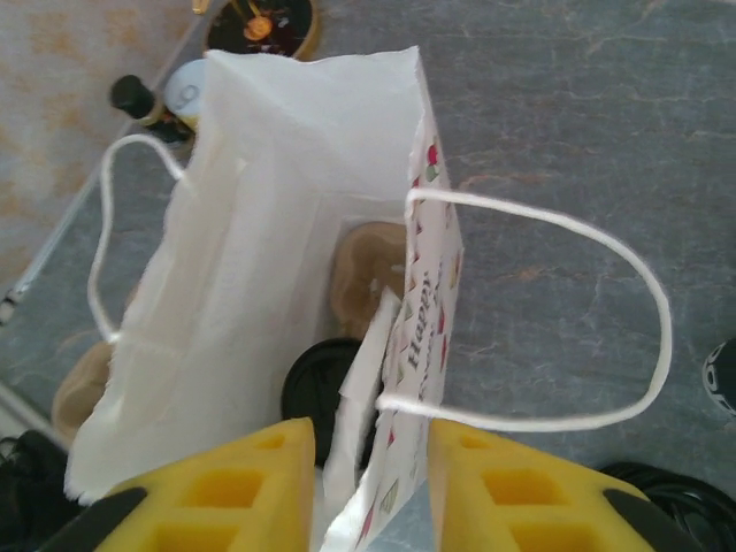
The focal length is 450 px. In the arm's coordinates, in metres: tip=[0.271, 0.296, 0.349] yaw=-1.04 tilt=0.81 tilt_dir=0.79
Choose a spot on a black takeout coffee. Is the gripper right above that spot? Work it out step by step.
Black takeout coffee: at (308, 385)
Going straight down, the gripper lands at: (471, 427)
Error right in the image ≈ -0.097 m
Error up in the image ≈ 0.028 m
Image right, in the arm's axes = (cos(yaw), sin(yaw)) = (cos(-1.04), sin(-1.04)) = (0.506, -0.862)
Image up, in the arm's axes = (-sin(yaw), cos(yaw)) = (0.862, 0.506)
Move = error right × image right + error up × image up = -0.097 × (0.506, -0.862) + 0.028 × (0.862, 0.506) = (-0.025, 0.098) m
Target = tip + move = (0.271, 0.296) + (-0.025, 0.098) = (0.246, 0.394) m
Distance to move = √((-0.025)² + 0.098²) = 0.101 m
Lined up (within 0.02 m)? 0.101 ≥ 0.02, so no
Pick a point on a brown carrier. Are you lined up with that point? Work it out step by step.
Brown carrier: at (368, 270)
Going straight down, the gripper lands at: (471, 427)
Error right in the image ≈ -0.086 m
Error up in the image ≈ 0.146 m
Image right, in the arm's axes = (cos(yaw), sin(yaw)) = (cos(-1.04), sin(-1.04)) = (0.506, -0.862)
Image up, in the arm's axes = (-sin(yaw), cos(yaw)) = (0.862, 0.506)
Move = error right × image right + error up × image up = -0.086 × (0.506, -0.862) + 0.146 × (0.862, 0.506) = (0.082, 0.148) m
Target = tip + move = (0.271, 0.296) + (0.082, 0.148) = (0.353, 0.444) m
Distance to move = √(0.082² + 0.148²) = 0.169 m
Lined up (within 0.02 m)? 0.169 ≥ 0.02, so no
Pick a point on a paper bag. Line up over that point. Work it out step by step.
Paper bag: at (253, 229)
Going straight down, the gripper lands at: (471, 427)
Error right in the image ≈ -0.116 m
Error up in the image ≈ 0.123 m
Image right, in the arm's axes = (cos(yaw), sin(yaw)) = (cos(-1.04), sin(-1.04)) = (0.506, -0.862)
Image up, in the arm's axes = (-sin(yaw), cos(yaw)) = (0.862, 0.506)
Move = error right × image right + error up × image up = -0.116 × (0.506, -0.862) + 0.123 × (0.862, 0.506) = (0.047, 0.162) m
Target = tip + move = (0.271, 0.296) + (0.047, 0.162) = (0.318, 0.458) m
Distance to move = √(0.047² + 0.162²) = 0.169 m
Lined up to begin with (within 0.02 m)? 0.169 ≥ 0.02, so no
